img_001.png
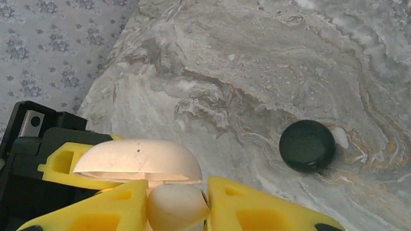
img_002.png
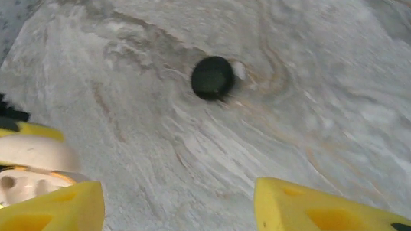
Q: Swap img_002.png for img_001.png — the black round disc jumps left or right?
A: right
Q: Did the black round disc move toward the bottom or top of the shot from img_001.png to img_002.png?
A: top
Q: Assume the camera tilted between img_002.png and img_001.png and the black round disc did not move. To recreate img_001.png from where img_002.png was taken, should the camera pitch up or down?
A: up
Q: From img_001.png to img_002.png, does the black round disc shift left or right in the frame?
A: left
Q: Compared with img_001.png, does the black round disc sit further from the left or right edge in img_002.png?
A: right
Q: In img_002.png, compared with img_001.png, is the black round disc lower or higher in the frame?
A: higher
